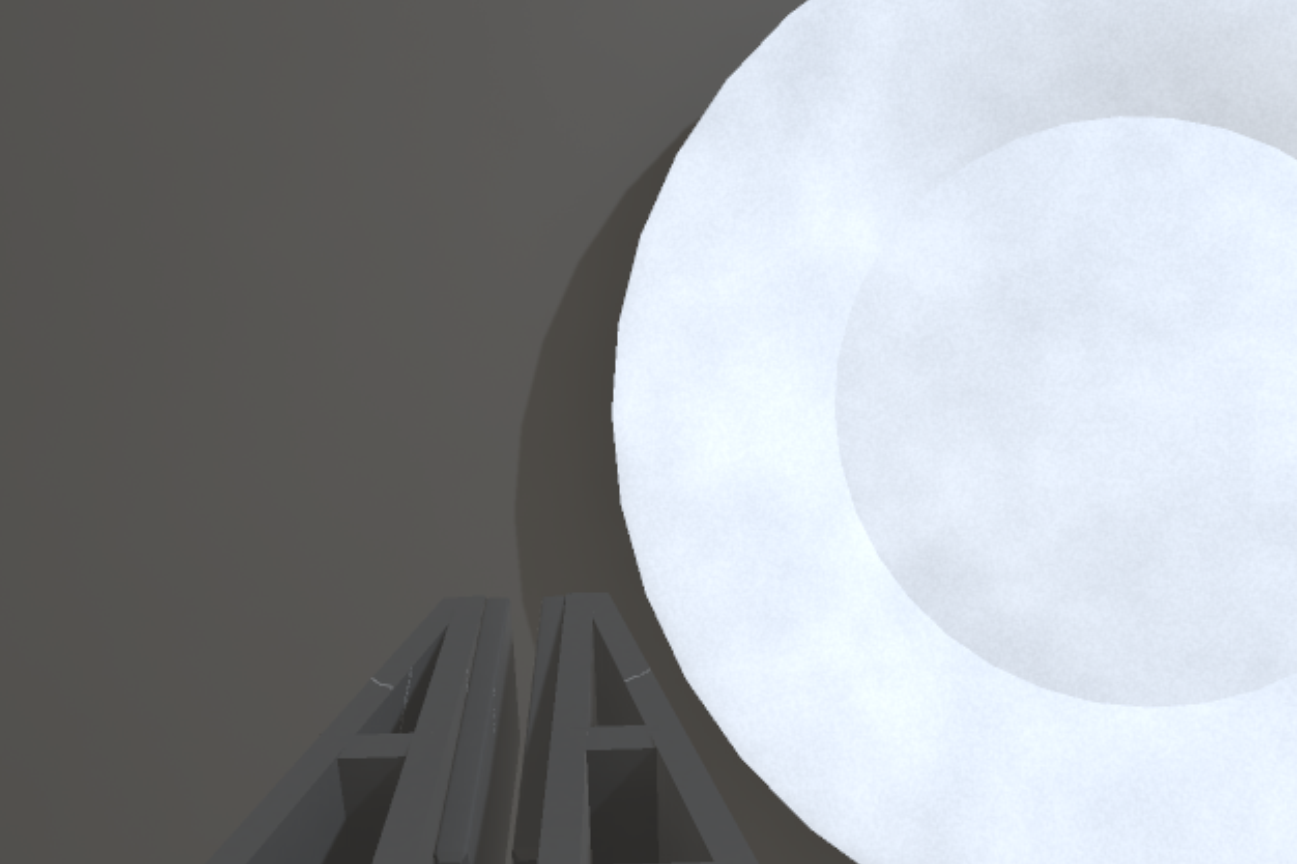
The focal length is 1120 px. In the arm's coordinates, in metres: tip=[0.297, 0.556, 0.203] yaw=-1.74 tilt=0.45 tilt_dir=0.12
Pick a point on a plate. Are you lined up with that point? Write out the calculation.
Plate: at (1045, 407)
Going straight down, the gripper lands at: (663, 555)
Error right in the image ≈ 0.079 m
Error up in the image ≈ 0.029 m
Image right, in the arm's axes = (cos(yaw), sin(yaw)) = (cos(-1.74), sin(-1.74)) = (-0.168, -0.986)
Image up, in the arm's axes = (-sin(yaw), cos(yaw)) = (0.986, -0.168)
Move = error right × image right + error up × image up = 0.079 × (-0.168, -0.986) + 0.029 × (0.986, -0.168) = (0.015, -0.083) m
Goal = tip + move = (0.297, 0.556) + (0.015, -0.083) = (0.312, 0.473) m
Distance to move = √(0.015² + (-0.083)²) = 0.084 m
Lined up (within 0.02 m)? 0.084 ≥ 0.02, so no
